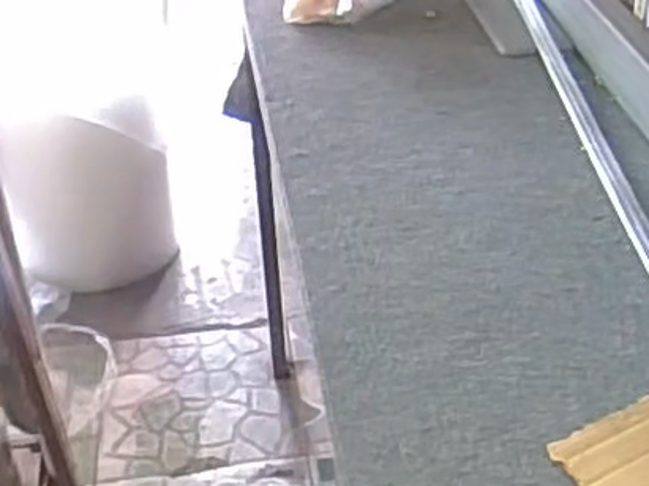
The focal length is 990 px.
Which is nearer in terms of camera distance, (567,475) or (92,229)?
(567,475)

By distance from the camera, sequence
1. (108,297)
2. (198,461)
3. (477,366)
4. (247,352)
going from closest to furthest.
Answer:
(477,366)
(198,461)
(247,352)
(108,297)

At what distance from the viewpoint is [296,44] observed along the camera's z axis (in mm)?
1390

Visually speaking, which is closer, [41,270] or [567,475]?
[567,475]

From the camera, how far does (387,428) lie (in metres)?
0.78

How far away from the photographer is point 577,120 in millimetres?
1187

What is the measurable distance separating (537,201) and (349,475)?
421 mm

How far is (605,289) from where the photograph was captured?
91.5 centimetres

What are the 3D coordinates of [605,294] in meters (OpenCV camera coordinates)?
(0.260, 0.048, 0.909)

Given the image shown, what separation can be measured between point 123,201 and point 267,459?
905 mm

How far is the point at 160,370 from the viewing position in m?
2.46

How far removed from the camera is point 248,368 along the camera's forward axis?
2.46m

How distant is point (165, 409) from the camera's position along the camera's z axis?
7.605 ft

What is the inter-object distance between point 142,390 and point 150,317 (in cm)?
31.9

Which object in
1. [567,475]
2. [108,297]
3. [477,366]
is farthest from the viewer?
[108,297]

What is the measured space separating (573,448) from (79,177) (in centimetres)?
209.3

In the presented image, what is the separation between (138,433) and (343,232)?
4.568ft

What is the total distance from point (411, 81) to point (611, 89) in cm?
25.7

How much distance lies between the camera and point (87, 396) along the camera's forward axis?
2.35 m

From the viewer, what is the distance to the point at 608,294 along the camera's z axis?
0.91m

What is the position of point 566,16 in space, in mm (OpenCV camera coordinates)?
(346, -325, 1397)

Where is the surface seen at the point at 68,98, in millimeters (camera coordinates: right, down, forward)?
(-658, -373, 2603)

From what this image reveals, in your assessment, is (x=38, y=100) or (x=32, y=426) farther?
(x=38, y=100)
